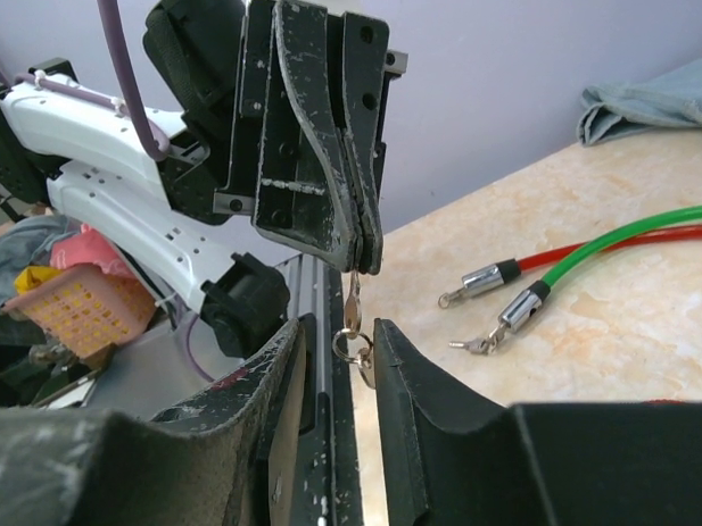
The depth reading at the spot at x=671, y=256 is forty-one centimetres.
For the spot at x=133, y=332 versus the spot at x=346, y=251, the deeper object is the spot at x=133, y=332.
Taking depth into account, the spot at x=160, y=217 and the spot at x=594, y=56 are sixty-seven centimetres apart.
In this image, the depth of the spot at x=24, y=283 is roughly seventy-three centimetres.
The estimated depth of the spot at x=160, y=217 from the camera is forty-six centimetres.
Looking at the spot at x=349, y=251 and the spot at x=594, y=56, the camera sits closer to the spot at x=349, y=251.
